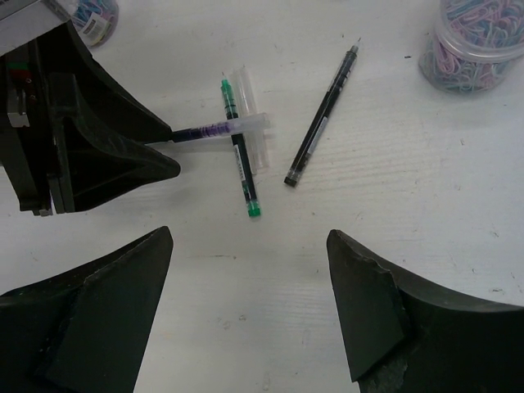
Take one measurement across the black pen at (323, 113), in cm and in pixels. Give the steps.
Actual size ≈ 12.5 cm
Edge pixels: (289, 185), (359, 39)
Apparent size = √((359 - 289)² + (185 - 39)²) = 162 px
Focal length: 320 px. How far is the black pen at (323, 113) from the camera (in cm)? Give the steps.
Depth = focal length × actual size / apparent size = 320 × 12.5 / 162 = 24.7 cm
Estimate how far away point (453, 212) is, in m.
0.221
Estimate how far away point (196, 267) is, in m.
0.269
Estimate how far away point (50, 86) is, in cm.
13.6
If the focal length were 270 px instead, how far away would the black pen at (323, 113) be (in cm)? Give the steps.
Depth = focal length × actual size / apparent size = 270 × 12.5 / 162 = 20.8 cm
